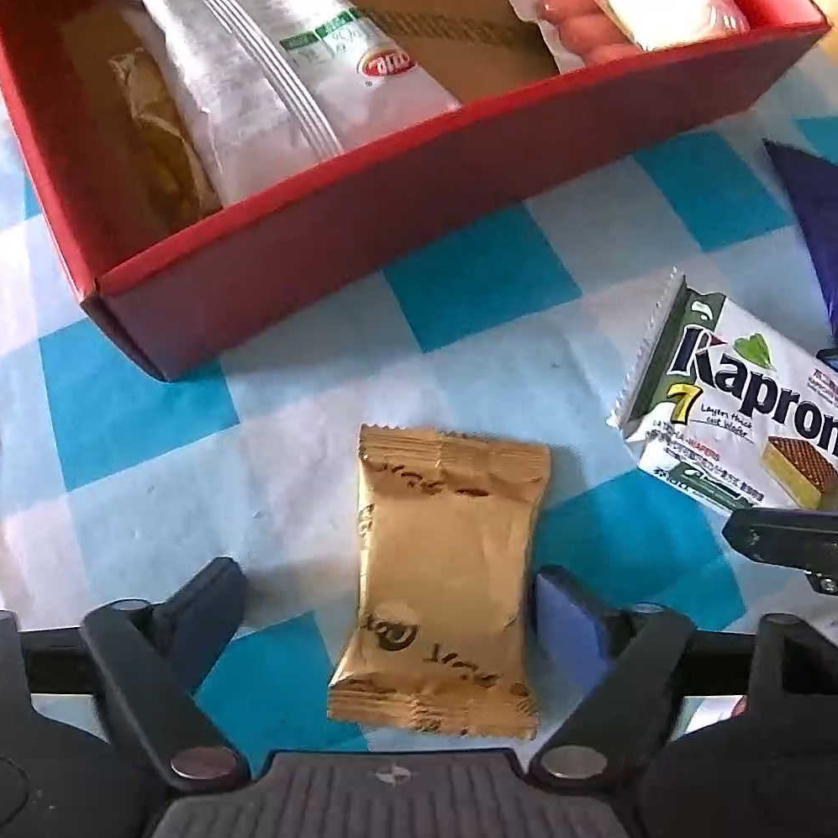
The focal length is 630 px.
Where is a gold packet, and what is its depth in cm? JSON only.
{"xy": [434, 656], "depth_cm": 14.4}
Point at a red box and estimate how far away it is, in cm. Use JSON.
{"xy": [214, 283], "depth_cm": 13.6}
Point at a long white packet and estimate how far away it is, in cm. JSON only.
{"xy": [284, 79], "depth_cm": 14.0}
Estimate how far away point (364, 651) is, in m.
0.144
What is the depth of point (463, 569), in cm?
15.0
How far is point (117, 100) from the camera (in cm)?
16.8
